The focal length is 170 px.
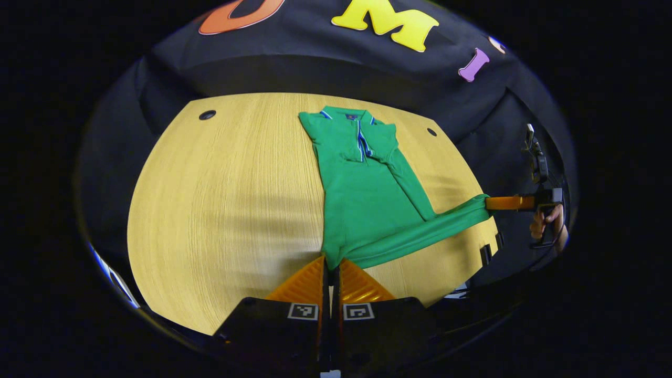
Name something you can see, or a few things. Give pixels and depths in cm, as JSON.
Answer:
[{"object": "wooden table", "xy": [220, 199], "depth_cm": 22.5}, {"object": "green shirt", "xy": [367, 210], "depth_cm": 28.0}]

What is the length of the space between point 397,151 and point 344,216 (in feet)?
0.80

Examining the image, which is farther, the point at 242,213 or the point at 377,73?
the point at 377,73

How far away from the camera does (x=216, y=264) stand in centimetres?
17.5

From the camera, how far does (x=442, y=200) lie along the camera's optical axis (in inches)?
13.92

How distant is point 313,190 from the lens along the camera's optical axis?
279 millimetres

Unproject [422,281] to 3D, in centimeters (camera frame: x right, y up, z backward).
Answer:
(16.7, -19.2, -24.6)

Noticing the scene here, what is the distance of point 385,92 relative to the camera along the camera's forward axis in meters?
0.49

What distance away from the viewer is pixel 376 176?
32.7cm

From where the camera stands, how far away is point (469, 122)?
2.094 feet

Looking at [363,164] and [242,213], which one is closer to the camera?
[242,213]

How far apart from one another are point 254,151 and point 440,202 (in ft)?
1.41

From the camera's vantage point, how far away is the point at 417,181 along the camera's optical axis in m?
0.35

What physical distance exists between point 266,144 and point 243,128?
0.09m

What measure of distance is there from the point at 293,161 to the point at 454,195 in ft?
1.40

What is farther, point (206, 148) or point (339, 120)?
point (339, 120)

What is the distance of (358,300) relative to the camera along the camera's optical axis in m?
0.08

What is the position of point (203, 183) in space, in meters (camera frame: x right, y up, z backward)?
(-0.230, 0.018, -0.228)
